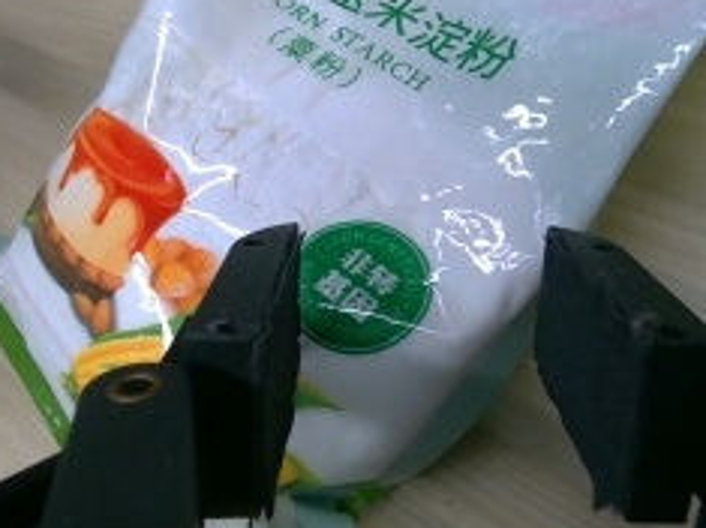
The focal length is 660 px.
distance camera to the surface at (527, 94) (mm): 106
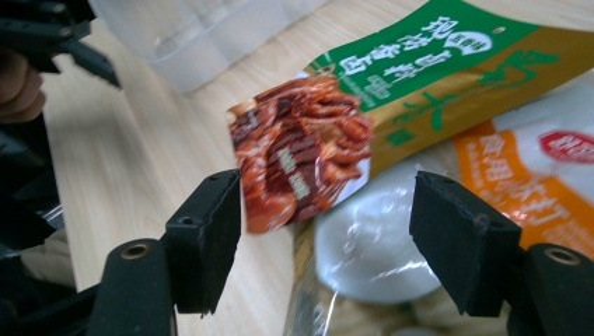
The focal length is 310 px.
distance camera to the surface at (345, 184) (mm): 170
